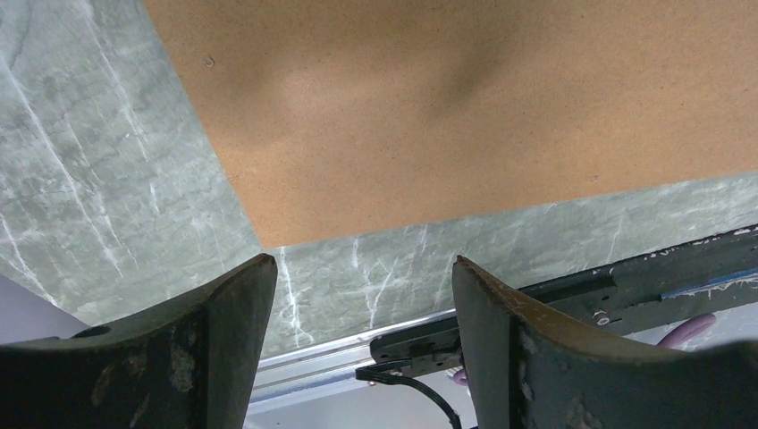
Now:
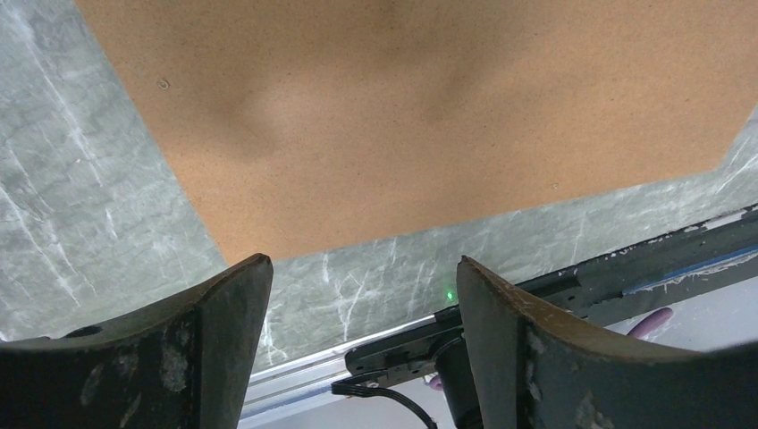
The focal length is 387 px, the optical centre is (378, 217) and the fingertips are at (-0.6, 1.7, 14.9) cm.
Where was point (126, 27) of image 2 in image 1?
[177, 5]
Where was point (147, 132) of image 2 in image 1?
[191, 109]
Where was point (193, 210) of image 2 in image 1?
[231, 188]
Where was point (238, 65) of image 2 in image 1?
[280, 44]
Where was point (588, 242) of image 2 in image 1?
[626, 240]
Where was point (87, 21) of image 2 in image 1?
[141, 0]
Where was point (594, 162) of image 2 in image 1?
[638, 154]
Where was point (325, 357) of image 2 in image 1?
[350, 344]
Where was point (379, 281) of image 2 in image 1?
[408, 269]
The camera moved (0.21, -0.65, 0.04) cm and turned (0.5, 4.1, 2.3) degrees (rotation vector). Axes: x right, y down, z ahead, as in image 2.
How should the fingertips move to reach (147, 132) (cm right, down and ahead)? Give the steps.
Match in image 1: (191, 109)
Lens distortion: small
With the camera's turn undone = (191, 109) rotated by (-0.5, -4.1, -2.3) degrees = (152, 117)
Shift in y = 117 - 132 = -15 px
Pixels from centre = 117 - 217 = -100 px
Depth = (focal length · move down - pixels from centre · move ahead) / shift = (387 · (-0.65) - (-100) · 0.04) / (-15) = (-251.55 - (-4)) / (-15) = -247.55 / (-15) = 16.5 cm
Right of the camera = (x - centre x) · depth / focal length = (147 - 378) · 16.5 / 387 = -9.8 cm
Down from the camera = (y - centre y) · depth / focal length = (132 - 217) · 16.5 / 387 = -3.6 cm
Offset = (right, down, depth) - fingertips = (-9.8, -3.6, 16.5) - (-0.6, 1.7, 14.9) = (-9.2, -5.3, 1.6) cm
Would closing now pinch that exact spot? no
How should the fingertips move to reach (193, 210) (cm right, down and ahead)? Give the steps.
Match in image 1: (231, 188)
Lens distortion: small
With the camera's turn undone = (231, 188) rotated by (-0.5, -4.1, -2.3) degrees = (197, 197)
Shift in y = 197 - 210 = -13 px
Pixels from centre = 197 - 217 = -20 px
Depth = (focal length · move down - pixels from centre · move ahead) / shift = (387 · (-0.65) - (-20) · 0.04) / (-13) = (-251.55 - (-0.8)) / (-13) = -250.75 / (-13) = 19.3 cm
Right of the camera = (x - centre x) · depth / focal length = (193 - 378) · 19.3 / 387 = -9.2 cm
Down from the camera = (y - centre y) · depth / focal length = (210 - 217) · 19.3 / 387 = -0.3 cm
Offset = (right, down, depth) - fingertips = (-9.2, -0.3, 19.3) - (-0.6, 1.7, 14.9) = (-8.6, -2.0, 4.4) cm
Would closing now pinch that exact spot? no
